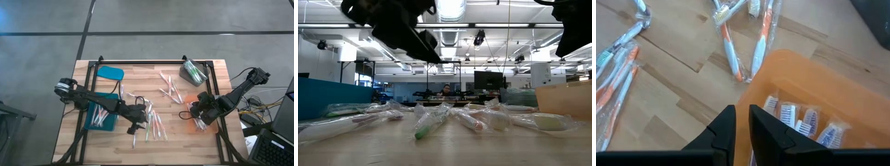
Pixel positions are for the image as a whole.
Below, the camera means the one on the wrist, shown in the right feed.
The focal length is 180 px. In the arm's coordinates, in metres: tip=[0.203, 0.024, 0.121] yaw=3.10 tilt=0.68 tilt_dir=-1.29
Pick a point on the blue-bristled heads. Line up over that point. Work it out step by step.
Blue-bristled heads: pixel (805, 128)
Spot straight below the gripper: (762, 124)
Error right in the picture ≈ 0.048 m
Error up in the picture ≈ -0.006 m
Picture right, in the arm's axes = (cos(yaw), sin(yaw)) = (cos(3.10), sin(3.10)) = (-0.999, 0.042)
Picture up, in the arm's axes = (-sin(yaw), cos(yaw)) = (-0.042, -0.999)
Move = error right × picture right + error up × picture up = 0.048 × (-0.999, 0.042) + (-0.006) × (-0.042, -0.999) = (-0.048, 0.008) m
Target = tip + move = (0.203, 0.024) + (-0.048, 0.008) = (0.155, 0.032) m
Distance to move = √((-0.048)² + 0.008²) = 0.049 m
Lined up before moving (within 0.02 m)? 0.049 ≥ 0.02, so no
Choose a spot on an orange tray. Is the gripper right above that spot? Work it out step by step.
Orange tray: pixel (839, 103)
Spot straight below the gripper: (762, 124)
Error right in the picture ≈ 0.096 m
Error up in the picture ≈ 0.024 m
Picture right, in the arm's axes = (cos(yaw), sin(yaw)) = (cos(3.10), sin(3.10)) = (-0.999, 0.042)
Picture up, in the arm's axes = (-sin(yaw), cos(yaw)) = (-0.042, -0.999)
Move = error right × picture right + error up × picture up = 0.096 × (-0.999, 0.042) + 0.024 × (-0.042, -0.999) = (-0.097, -0.020) m
Target = tip + move = (0.203, 0.024) + (-0.097, -0.020) = (0.106, 0.004) m
Distance to move = √((-0.097)² + (-0.020)²) = 0.099 m
Lined up (within 0.02 m)? 0.099 ≥ 0.02, so no
